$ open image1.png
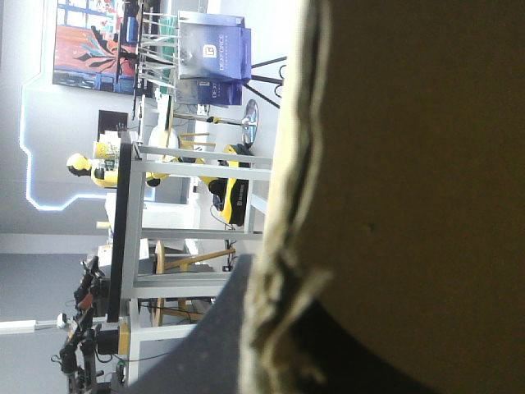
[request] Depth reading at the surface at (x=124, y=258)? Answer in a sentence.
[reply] It's about 2.0m away.
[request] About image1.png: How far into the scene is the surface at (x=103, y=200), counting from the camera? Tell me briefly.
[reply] 5.5m, roughly.
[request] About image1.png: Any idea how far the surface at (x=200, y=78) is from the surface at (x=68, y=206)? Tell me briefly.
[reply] About 3.7m, straight-line.
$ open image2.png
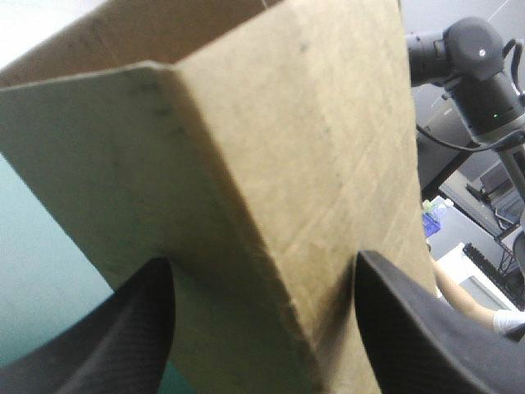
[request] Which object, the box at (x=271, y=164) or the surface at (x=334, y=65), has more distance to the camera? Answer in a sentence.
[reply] The more distant is the surface at (x=334, y=65).
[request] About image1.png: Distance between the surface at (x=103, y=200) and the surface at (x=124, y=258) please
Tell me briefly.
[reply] Roughly 3.8m.
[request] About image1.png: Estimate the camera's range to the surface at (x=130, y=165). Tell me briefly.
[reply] 1.9m from the camera.
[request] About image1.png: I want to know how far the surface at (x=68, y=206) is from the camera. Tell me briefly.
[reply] Depth: 5.5m.
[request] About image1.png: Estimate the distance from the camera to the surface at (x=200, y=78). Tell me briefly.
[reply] About 2.6m.
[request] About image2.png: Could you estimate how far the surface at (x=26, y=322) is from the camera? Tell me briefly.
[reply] About 0.3m.
